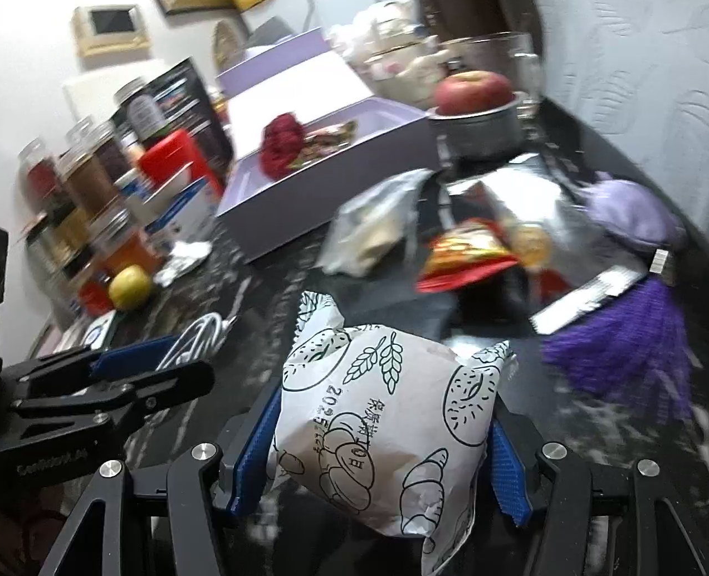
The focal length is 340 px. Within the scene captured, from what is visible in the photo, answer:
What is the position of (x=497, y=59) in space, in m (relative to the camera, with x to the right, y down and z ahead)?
(0.155, -0.258, 0.297)

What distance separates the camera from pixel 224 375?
0.223 meters

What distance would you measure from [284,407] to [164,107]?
62.9 cm

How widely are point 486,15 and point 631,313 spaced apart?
13.169ft

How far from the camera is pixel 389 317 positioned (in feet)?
0.660

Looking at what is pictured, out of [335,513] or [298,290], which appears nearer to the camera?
[335,513]

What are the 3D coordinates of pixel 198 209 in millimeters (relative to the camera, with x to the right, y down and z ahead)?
(-216, -108, 431)

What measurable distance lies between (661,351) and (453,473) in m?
0.120

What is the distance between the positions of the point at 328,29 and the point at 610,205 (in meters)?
1.171

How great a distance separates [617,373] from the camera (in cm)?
11.4

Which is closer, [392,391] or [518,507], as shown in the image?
[518,507]

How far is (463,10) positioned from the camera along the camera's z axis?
2.626 meters

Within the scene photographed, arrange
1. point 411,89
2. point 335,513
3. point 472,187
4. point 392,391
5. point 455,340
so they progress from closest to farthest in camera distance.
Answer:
1. point 392,391
2. point 335,513
3. point 455,340
4. point 472,187
5. point 411,89

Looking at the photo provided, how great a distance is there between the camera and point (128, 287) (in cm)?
35.4

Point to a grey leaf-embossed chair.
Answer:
[665,94]

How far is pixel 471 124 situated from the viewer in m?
0.259

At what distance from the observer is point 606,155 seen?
0.234 metres

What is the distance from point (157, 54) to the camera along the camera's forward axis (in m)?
0.643
